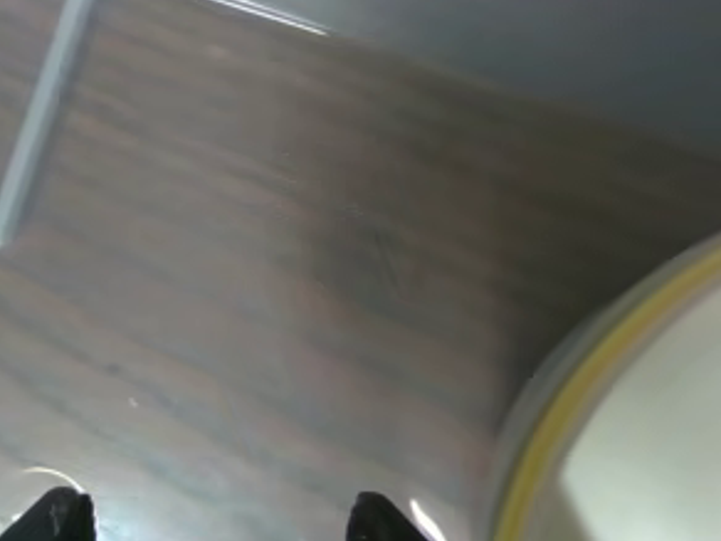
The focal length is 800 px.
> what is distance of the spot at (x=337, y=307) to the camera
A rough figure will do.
17 centimetres
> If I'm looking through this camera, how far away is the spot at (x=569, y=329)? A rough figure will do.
17 centimetres
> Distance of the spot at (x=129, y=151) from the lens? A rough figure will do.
17 centimetres
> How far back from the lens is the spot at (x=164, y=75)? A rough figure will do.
17 centimetres
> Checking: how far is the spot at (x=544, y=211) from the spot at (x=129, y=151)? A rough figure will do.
9 centimetres
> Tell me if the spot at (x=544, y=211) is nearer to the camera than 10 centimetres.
no
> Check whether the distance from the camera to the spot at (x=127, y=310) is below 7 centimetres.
no
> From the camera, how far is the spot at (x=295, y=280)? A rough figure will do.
17 centimetres
